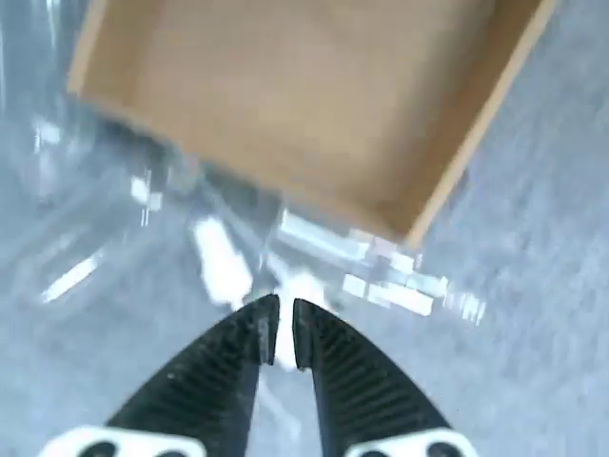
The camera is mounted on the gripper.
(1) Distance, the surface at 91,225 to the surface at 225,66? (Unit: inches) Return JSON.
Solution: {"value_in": 4.2}
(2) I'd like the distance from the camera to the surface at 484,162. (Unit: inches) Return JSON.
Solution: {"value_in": 8.5}
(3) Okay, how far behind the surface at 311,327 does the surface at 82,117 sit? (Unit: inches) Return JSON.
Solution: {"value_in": 3.7}
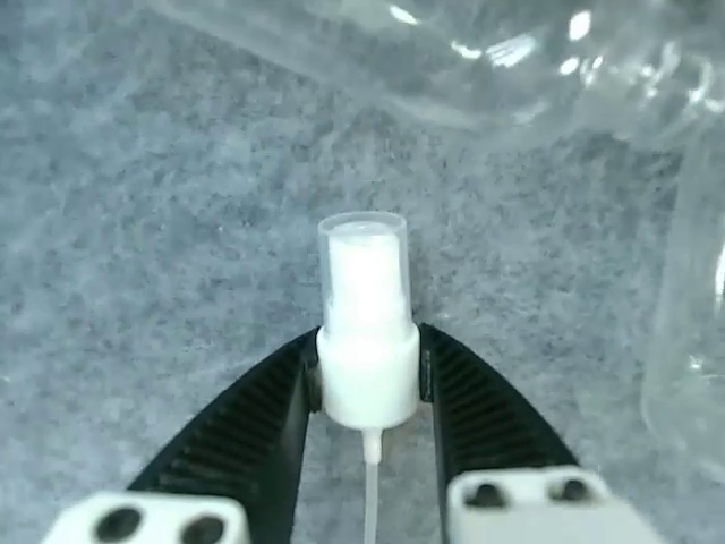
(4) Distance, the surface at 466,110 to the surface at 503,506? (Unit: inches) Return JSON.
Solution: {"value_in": 2.8}
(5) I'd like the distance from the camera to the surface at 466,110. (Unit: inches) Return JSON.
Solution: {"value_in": 4.0}
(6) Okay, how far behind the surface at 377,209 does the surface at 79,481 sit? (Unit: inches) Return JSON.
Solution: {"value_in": 1.3}
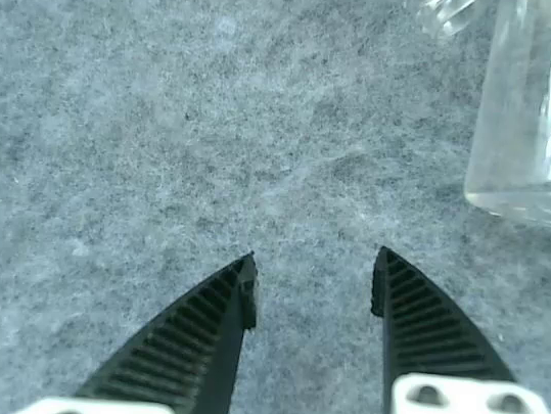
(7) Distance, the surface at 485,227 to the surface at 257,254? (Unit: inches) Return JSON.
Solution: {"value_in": 2.6}
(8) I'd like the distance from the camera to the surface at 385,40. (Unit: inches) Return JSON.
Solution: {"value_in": 5.4}
